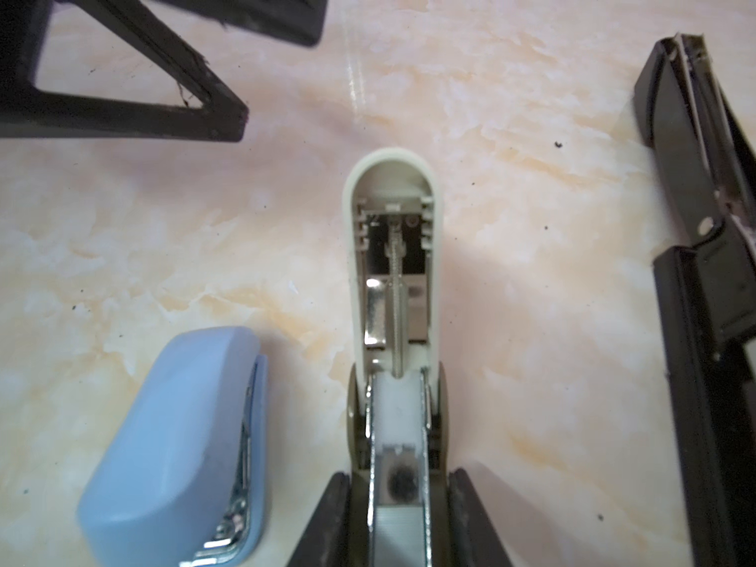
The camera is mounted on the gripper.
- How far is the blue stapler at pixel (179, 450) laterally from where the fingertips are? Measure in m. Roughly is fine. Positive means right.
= -0.05
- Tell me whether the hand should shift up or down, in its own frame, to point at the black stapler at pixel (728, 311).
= up
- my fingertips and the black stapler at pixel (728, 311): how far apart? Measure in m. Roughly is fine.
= 0.12
